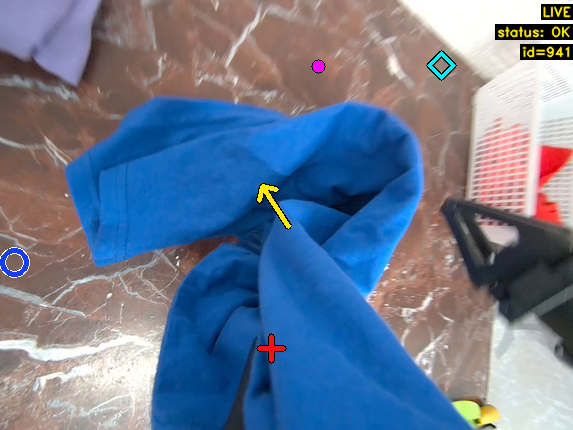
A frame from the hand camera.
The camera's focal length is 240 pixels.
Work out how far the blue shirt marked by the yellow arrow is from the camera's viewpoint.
about 0.224 m
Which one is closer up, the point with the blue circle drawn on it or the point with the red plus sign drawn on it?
the point with the red plus sign drawn on it
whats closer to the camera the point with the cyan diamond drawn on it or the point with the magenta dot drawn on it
the point with the magenta dot drawn on it
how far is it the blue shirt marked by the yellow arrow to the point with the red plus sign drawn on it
about 0.155 m
